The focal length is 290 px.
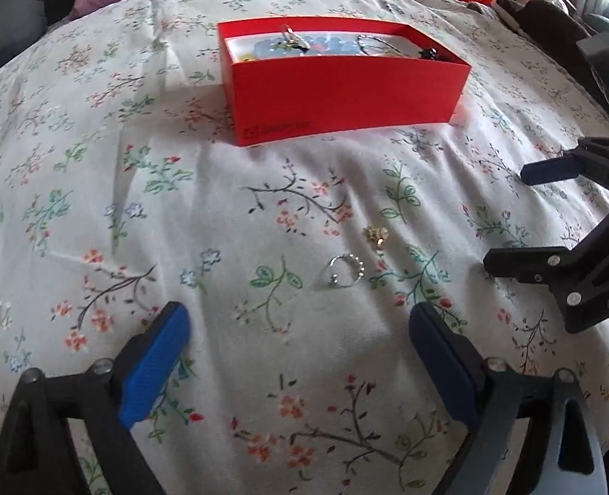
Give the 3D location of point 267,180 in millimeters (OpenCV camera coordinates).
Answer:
(-20, -35, 149)

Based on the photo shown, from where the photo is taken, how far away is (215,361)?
0.102 metres

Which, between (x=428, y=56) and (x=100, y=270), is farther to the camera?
(x=428, y=56)

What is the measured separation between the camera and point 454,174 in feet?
0.551

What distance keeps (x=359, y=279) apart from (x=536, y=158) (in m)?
0.231

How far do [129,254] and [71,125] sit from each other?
153 mm

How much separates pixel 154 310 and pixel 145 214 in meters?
0.051

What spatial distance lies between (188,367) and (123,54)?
0.334 metres

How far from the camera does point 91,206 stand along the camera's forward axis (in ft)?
0.416

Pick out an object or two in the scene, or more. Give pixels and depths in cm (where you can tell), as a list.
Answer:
- floral bedspread [121,223]: 12.5 cm
- silver ring [346,270]
- red box [347,96]: 15.9 cm

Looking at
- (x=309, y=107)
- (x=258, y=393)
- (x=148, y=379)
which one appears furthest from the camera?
(x=309, y=107)

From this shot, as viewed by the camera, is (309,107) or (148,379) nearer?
(148,379)

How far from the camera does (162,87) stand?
0.621 ft

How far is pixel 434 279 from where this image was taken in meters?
0.130

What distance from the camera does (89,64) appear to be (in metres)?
0.214

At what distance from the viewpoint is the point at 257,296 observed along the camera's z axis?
4.70 inches

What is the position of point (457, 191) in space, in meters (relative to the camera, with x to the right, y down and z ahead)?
(0.098, -0.034, 0.162)

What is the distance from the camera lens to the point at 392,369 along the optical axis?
0.107 meters
